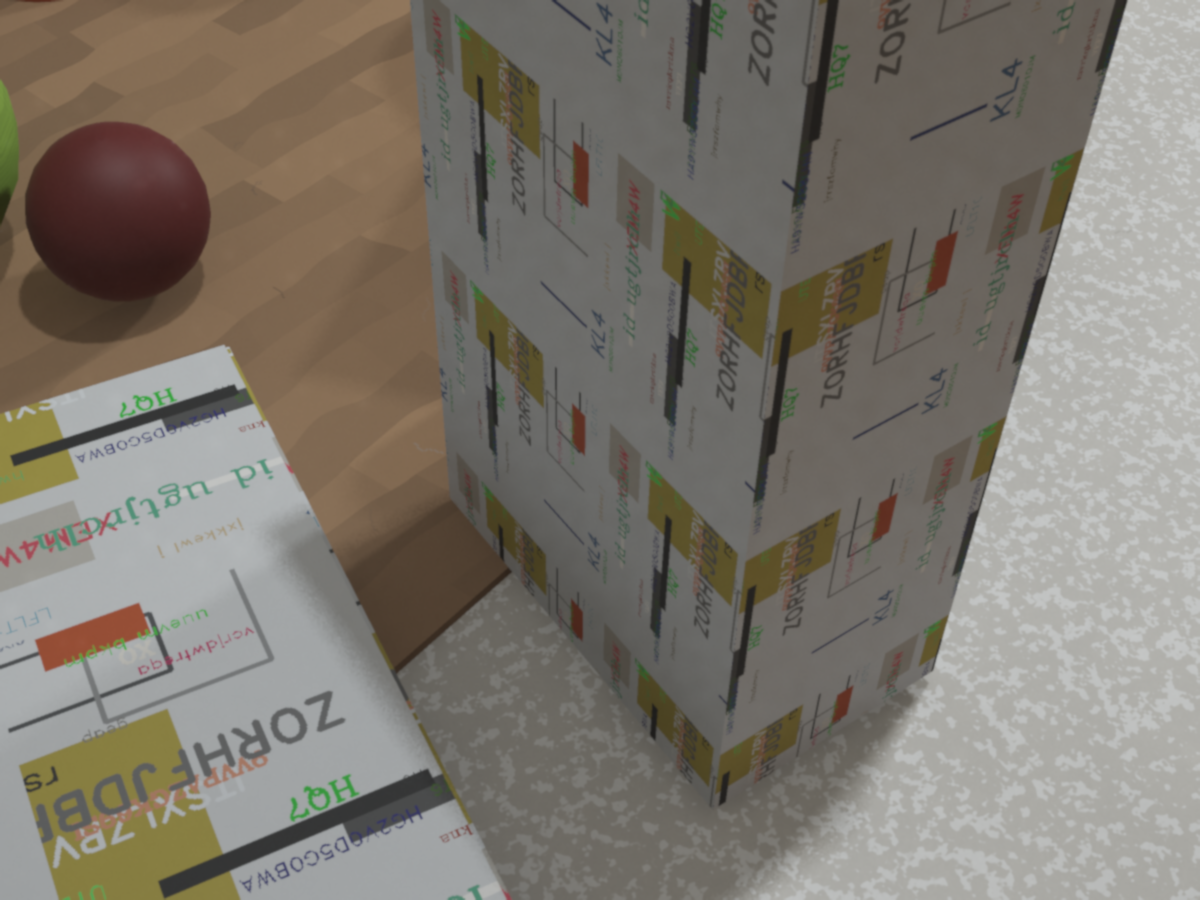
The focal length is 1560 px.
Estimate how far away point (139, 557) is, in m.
0.319
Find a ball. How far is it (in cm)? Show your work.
Position in the image: (117, 211)
Endpoints: (51, 145), (182, 276)
Apparent size = √((182 − 51)² + (276 − 145)²) = 185 px
Actual size ≈ 4.3 cm
Distance from the camera = focal length × actual size ÷ apparent size = 1560 × 4.3 ÷ 185 = 36.3 cm
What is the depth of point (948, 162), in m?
0.210
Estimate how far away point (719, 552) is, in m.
0.252
